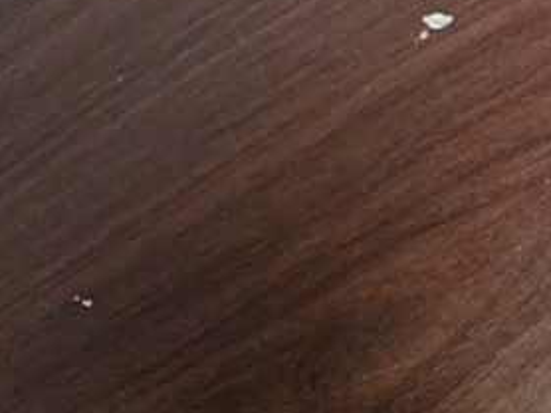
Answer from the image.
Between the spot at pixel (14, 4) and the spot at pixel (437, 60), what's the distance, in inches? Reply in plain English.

Straight-line distance, the spot at pixel (14, 4) to the spot at pixel (437, 60): 5.3 inches.

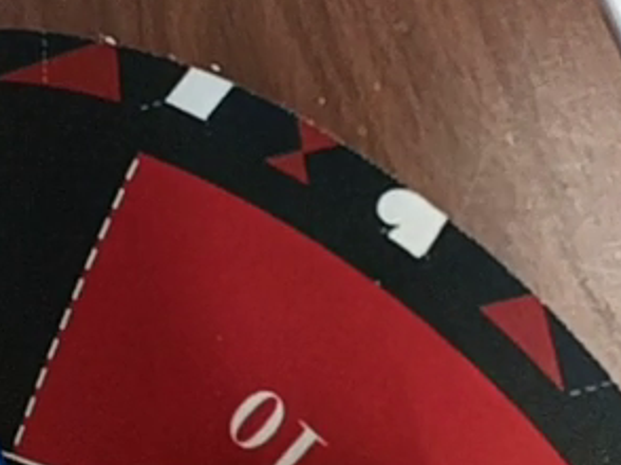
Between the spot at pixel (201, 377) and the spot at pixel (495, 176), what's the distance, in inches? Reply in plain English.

Straight-line distance, the spot at pixel (201, 377) to the spot at pixel (495, 176): 3.0 inches.

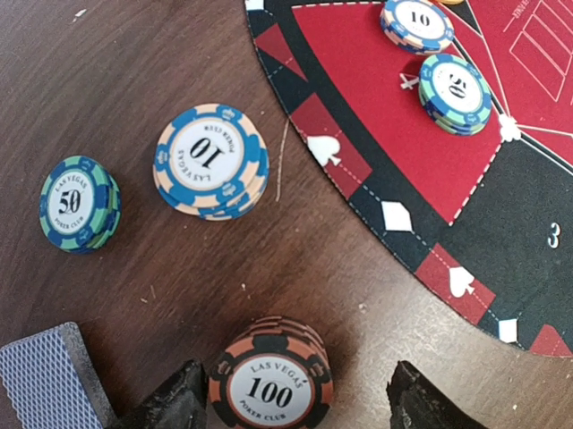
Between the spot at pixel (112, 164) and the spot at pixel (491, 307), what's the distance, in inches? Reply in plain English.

Straight-line distance, the spot at pixel (112, 164) to the spot at pixel (491, 307): 7.5 inches.

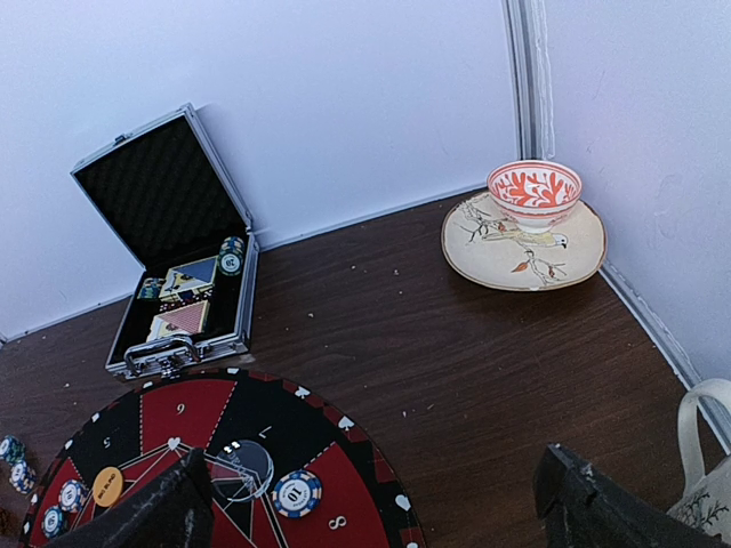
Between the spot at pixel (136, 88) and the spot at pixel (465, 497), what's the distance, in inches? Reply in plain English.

Straight-line distance, the spot at pixel (136, 88) to the spot at pixel (465, 497): 23.2 inches.

